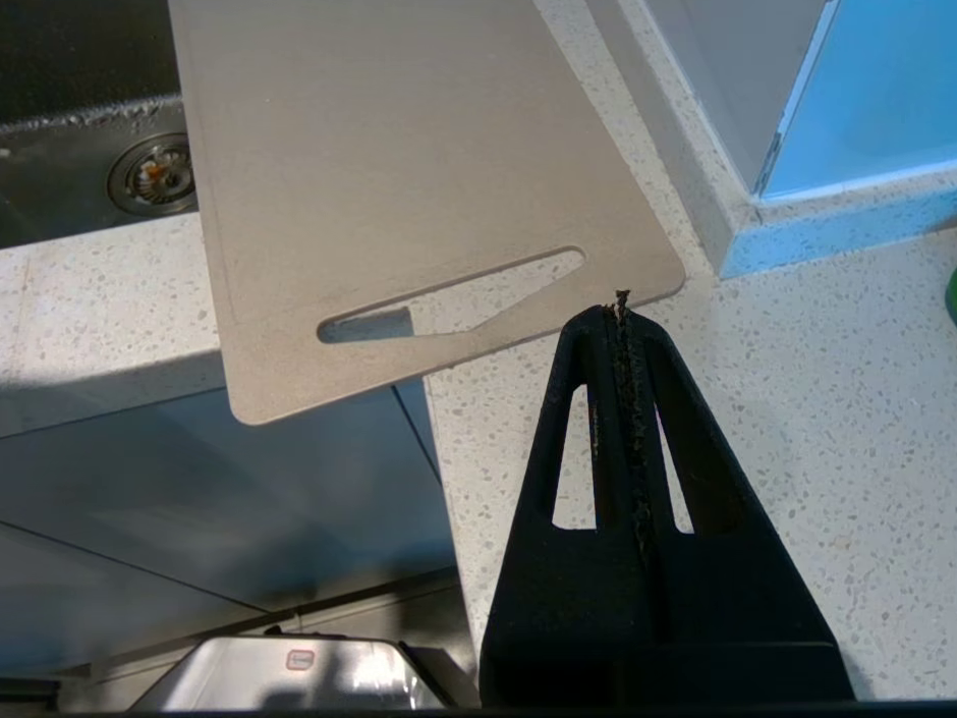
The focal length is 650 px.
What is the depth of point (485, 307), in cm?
36.0
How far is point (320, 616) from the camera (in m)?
1.144
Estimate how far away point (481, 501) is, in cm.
30.8
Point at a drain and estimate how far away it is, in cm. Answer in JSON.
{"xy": [152, 176], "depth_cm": 70.3}
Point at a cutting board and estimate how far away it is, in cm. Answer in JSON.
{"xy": [409, 164], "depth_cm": 40.3}
